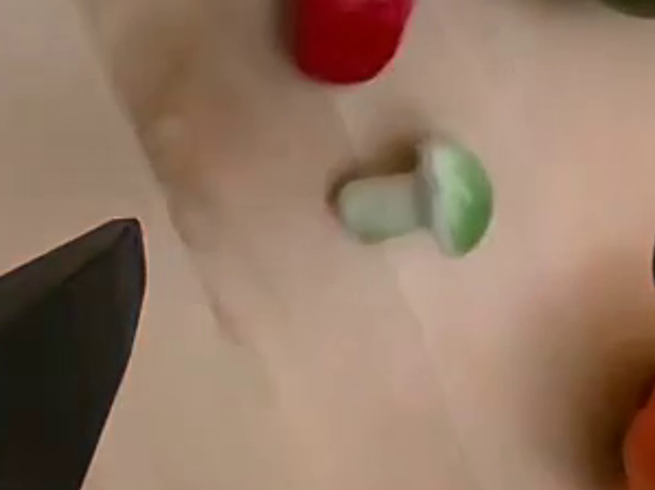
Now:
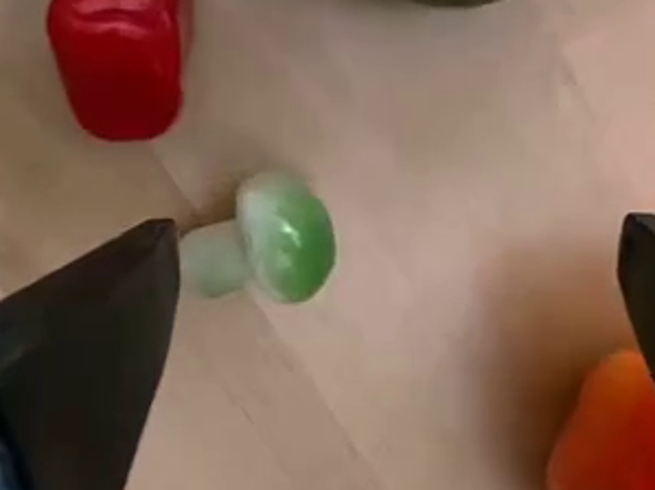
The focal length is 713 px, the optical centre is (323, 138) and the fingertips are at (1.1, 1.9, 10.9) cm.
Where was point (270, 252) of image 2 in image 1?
[449, 204]
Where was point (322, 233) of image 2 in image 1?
[485, 197]
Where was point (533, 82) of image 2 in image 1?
out of view
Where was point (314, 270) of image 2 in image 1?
[474, 228]
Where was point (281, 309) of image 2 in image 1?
[419, 264]
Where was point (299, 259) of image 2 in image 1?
[465, 216]
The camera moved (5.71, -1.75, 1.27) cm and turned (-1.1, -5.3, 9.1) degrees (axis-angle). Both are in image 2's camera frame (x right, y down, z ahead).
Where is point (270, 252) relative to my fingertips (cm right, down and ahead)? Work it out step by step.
Match in image 1: (449, 204)
Lens distortion: small
Corrected for the turn = (449, 204) rotated by (1.1, 5.3, -9.1) degrees = (526, 165)
Parallax in x = 526 - 270 = 256 px
Pixels from centre = 526 - 323 = 203 px
Depth = (focal length * move right - pixels from centre * move ahead) / parallax = (713 * 5.71 - 203 * 1.27) / 256 = (4071.23 - 257.81) / 256 = 3813.42 / 256 = 14.9 cm
Right of the camera = (x - centre x) * depth / focal length = (270 - 323) * 14.9 / 713 = -1.1 cm
Down from the camera = (y - centre y) * depth / focal length = (252 - 138) * 14.9 / 713 = 2.4 cm
From the fingertips = (right, down, depth) - fingertips = (-1.1, 2.4, 14.9) - (1.1, 1.9, 10.9) = (-2.2, 0.5, 4.0) cm
Would closing now pinch that exact spot? no
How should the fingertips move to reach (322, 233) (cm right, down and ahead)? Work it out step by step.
Match in image 1: (485, 197)
Lens distortion: small
Corrected for the turn = (485, 197) rotated by (1.1, 5.3, -9.1) degrees = (562, 152)
Parallax in x = 562 - 322 = 240 px
Pixels from centre = 562 - 323 = 239 px
Depth = (focal length * move right - pixels from centre * move ahead) / parallax = (713 * 5.71 - 239 * 1.27) / 240 = (4071.23 - 303.53) / 240 = 3767.7 / 240 = 15.7 cm
Right of the camera = (x - centre x) * depth / focal length = (322 - 323) * 15.7 / 713 = 0.0 cm
Down from the camera = (y - centre y) * depth / focal length = (233 - 138) * 15.7 / 713 = 2.1 cm
From the fingertips = (right, down, depth) - fingertips = (0.0, 2.1, 15.7) - (1.1, 1.9, 10.9) = (-1.1, 0.2, 4.8) cm
Would closing now pinch that exact spot? no
